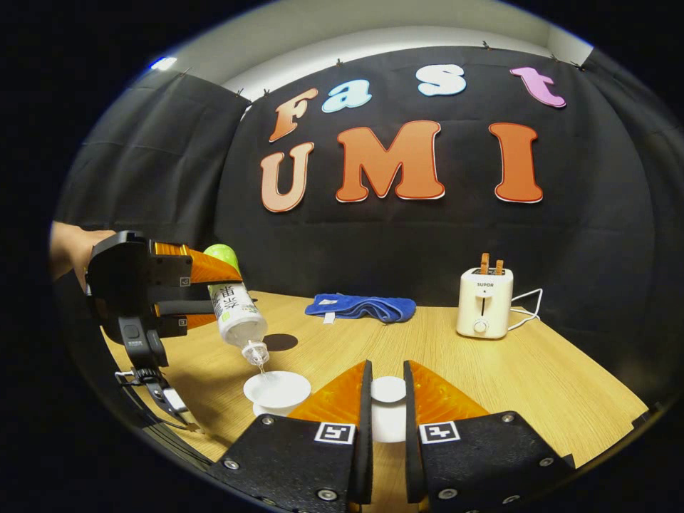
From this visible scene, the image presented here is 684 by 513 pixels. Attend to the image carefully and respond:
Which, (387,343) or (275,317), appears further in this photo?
(275,317)

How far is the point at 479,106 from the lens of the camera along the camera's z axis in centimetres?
47.6

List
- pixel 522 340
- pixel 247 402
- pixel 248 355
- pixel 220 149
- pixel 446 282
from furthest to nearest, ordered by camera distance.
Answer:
pixel 220 149, pixel 446 282, pixel 522 340, pixel 247 402, pixel 248 355

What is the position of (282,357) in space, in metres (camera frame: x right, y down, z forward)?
(-0.131, 0.229, 0.414)

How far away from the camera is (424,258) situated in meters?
0.649

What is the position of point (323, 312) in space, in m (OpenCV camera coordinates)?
(-0.061, 0.195, 0.687)

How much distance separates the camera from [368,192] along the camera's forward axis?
70.6cm

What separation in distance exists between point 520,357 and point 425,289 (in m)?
0.400

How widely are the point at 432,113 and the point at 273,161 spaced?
682 millimetres

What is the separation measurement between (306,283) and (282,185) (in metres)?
0.457

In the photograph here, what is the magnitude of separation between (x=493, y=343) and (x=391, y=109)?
0.869m

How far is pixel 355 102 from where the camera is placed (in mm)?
708

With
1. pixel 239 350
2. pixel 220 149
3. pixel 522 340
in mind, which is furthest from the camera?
pixel 220 149

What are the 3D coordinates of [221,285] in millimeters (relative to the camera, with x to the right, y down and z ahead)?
(-165, 42, 276)

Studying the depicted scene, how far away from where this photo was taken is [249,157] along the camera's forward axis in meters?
1.001

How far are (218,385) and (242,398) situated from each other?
0.217 ft

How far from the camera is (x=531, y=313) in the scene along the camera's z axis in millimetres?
454

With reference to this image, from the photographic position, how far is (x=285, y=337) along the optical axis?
0.519 m

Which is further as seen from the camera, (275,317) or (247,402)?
(275,317)

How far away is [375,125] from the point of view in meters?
0.672

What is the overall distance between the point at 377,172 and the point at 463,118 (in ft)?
1.177

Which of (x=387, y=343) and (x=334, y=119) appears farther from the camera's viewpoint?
(x=334, y=119)

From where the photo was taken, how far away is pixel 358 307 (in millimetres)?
656
